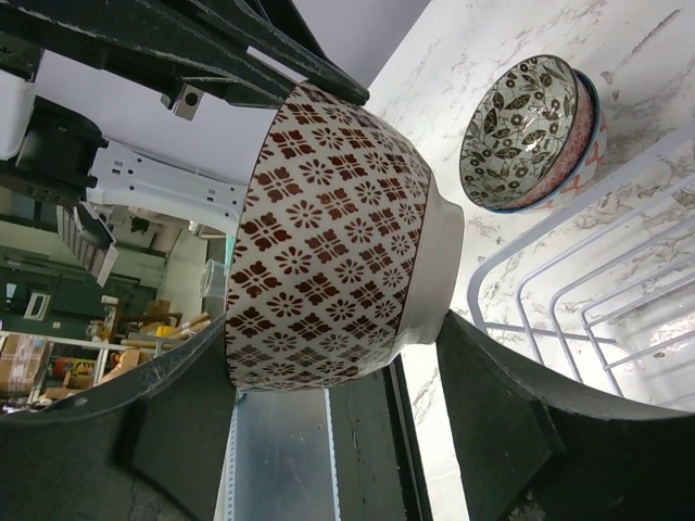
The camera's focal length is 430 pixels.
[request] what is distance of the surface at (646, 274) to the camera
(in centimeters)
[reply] 28.5 cm
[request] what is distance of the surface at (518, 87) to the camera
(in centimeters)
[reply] 34.3 cm
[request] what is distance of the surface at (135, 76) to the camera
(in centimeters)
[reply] 17.9 cm
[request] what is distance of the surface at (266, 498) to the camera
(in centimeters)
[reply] 8.7 cm
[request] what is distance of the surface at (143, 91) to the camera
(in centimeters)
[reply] 72.1 cm
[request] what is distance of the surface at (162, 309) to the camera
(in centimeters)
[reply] 525.9 cm
